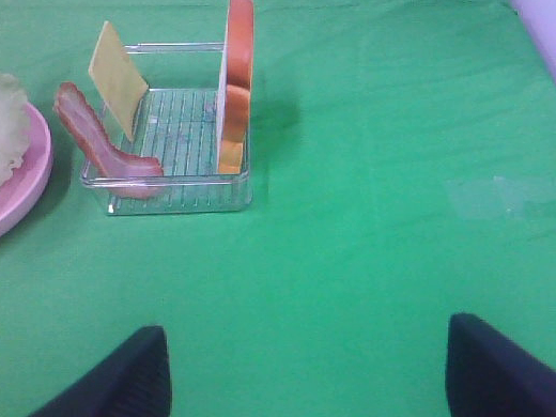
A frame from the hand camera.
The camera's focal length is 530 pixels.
(1) How far does the arm still need to advance before the fingertips are even with the plate at (x=6, y=207)?
A: 32.9 cm
B: 59.7 cm
C: 18.2 cm
D: 10.0 cm
Solution: A
(2) how far left or right do the fingers have to go to be in line with the plate at (x=6, y=207)
A: left 23.9 cm
B: right 23.9 cm
Solution: A
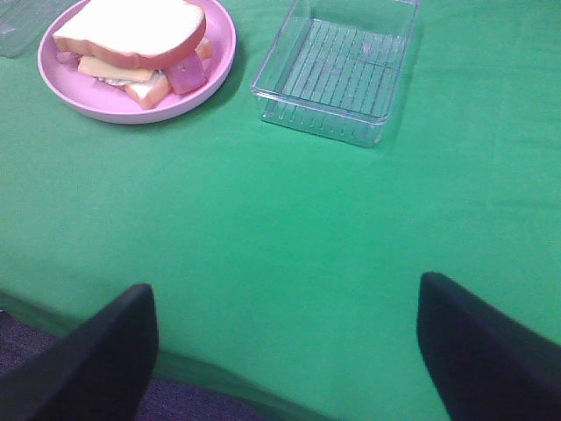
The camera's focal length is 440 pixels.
(3) How far does the arm still need to advance before the fingertips are even with the plate at (x=88, y=96)?
A: 134.7 cm
B: 36.7 cm
C: 70.3 cm
Solution: B
(4) how far left or right do the fingers have to go to be in line with the bread at (x=133, y=34)
A: right 13.8 cm
B: left 13.8 cm
Solution: B
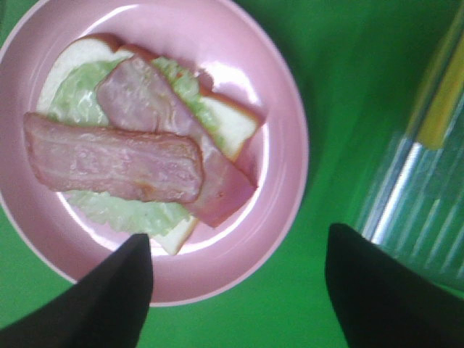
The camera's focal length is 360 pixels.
(5) How far does the arm still need to advance before the fingertips are even with the plate at (x=212, y=35)?
A: 8.6 cm
B: 13.8 cm
Solution: B
(6) how far left or right do the fingers have to go to be in line with the plate at (x=212, y=35)
I need it in cm.
Solution: left 1.0 cm
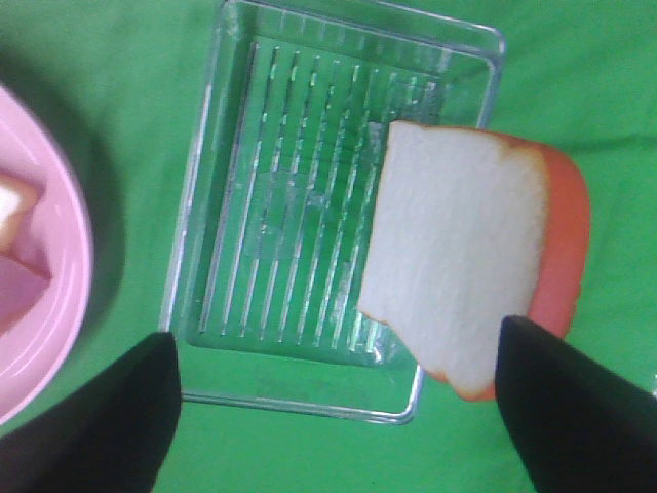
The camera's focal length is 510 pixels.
(7) How far does the arm still need to advance before the fingertips are even with the plate at (x=53, y=241)?
A: 8.7 cm
B: 15.2 cm
C: 2.9 cm
D: 5.0 cm
Solution: B
(8) how far left or right do the fingers have to go to be in line with the bread at (x=479, y=238)
A: left 5.9 cm
B: right 5.9 cm
Solution: B
